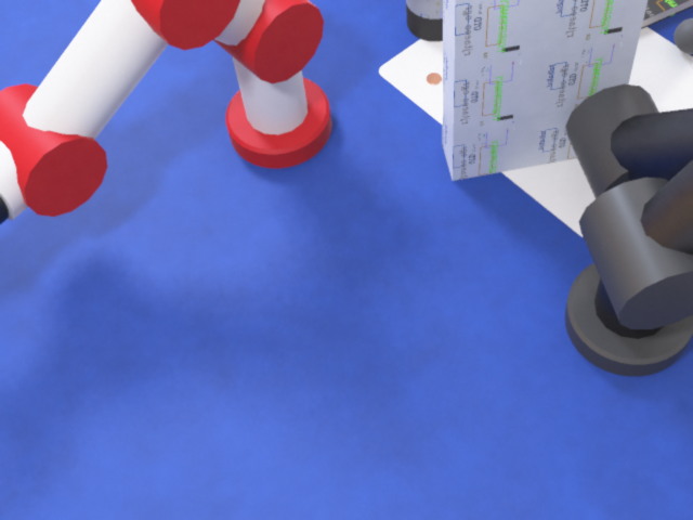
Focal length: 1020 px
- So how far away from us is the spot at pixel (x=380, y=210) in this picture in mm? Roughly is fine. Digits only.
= 1175
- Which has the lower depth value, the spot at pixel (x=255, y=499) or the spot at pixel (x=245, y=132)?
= spot at pixel (x=255, y=499)
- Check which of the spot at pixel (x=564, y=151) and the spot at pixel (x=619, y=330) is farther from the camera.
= spot at pixel (x=564, y=151)
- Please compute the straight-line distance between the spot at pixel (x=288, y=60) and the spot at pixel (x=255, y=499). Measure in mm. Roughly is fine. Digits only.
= 459
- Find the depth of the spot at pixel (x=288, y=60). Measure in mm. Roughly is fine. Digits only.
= 1091
